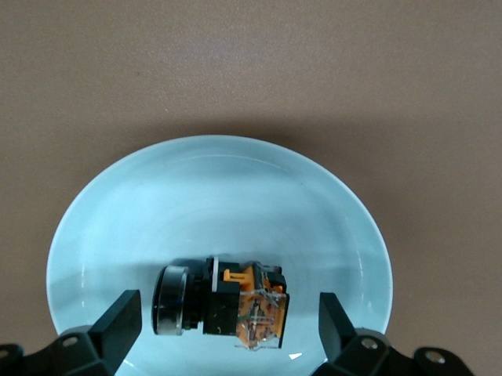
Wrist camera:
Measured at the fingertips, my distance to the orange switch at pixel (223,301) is 0.014 m.
